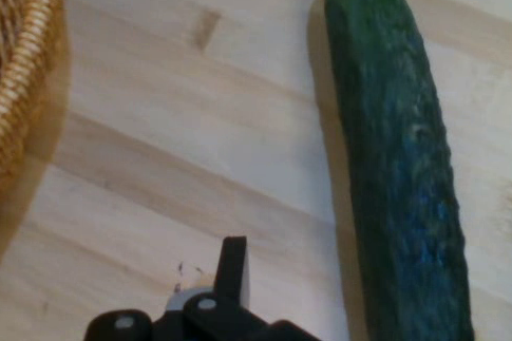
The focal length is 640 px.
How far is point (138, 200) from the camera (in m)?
0.258
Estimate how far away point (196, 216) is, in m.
0.255
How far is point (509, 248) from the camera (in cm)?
25.3
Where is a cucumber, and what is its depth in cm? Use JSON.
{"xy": [399, 175], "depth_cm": 22.6}
